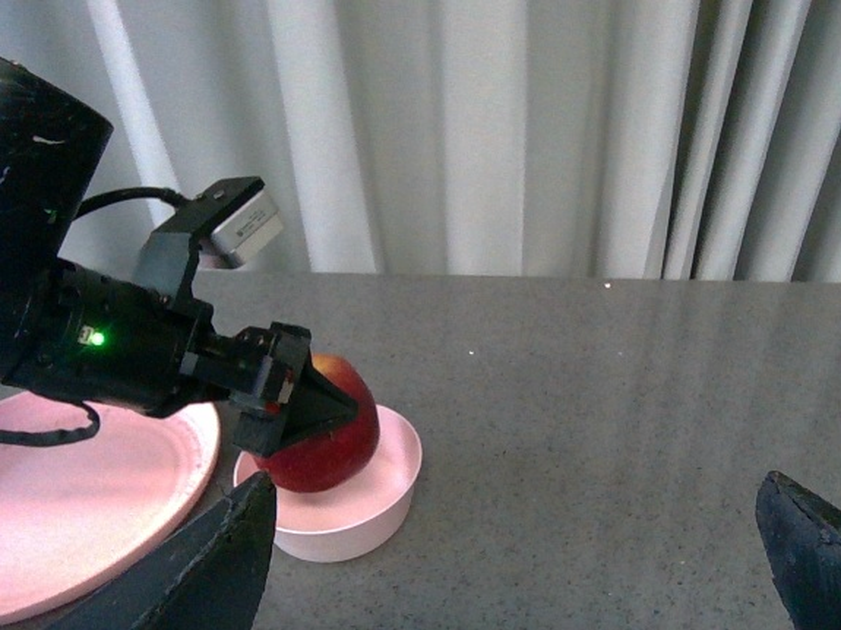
(1) How far ahead of your fingertips is the bowl @ (345, 529), counting only the way the gripper faces (mm)? Return JSON.
Solution: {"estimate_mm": 174}
(2) how far r the fingers from the plate @ (89, 505)
Report lengths in mm. Return JSON.
Solution: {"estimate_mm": 418}
(3) To get my fingers lined up with the bowl @ (345, 529), which way and how far do I move sideways (mm)? Return JSON. Count right as positive.
Solution: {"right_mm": -82}
